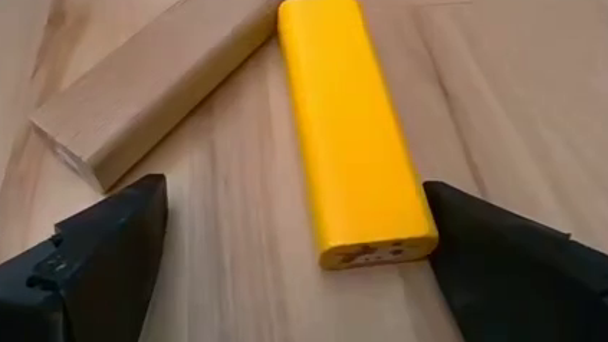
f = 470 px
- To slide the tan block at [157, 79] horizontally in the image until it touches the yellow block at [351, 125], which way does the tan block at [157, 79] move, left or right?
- Right.
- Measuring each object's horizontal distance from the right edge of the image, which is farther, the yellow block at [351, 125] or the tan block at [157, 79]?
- The tan block.
